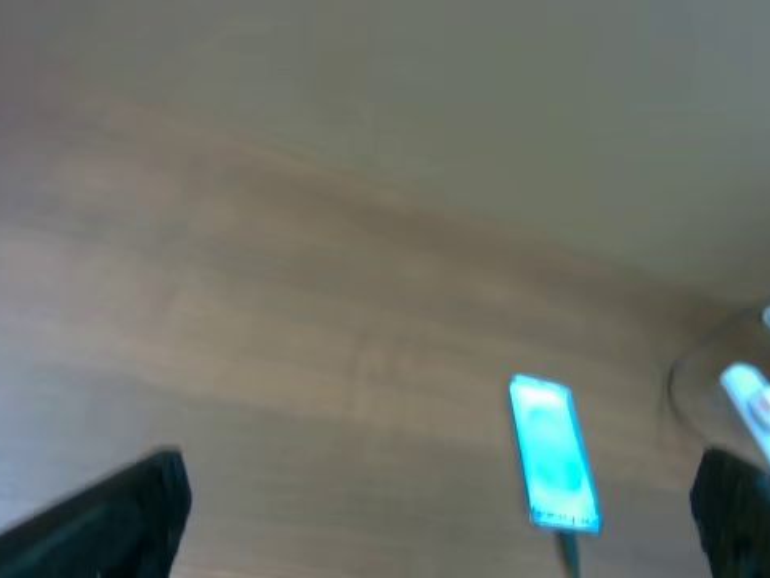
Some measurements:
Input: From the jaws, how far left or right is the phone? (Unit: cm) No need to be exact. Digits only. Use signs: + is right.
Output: +10
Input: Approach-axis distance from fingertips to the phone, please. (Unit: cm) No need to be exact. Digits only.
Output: 30
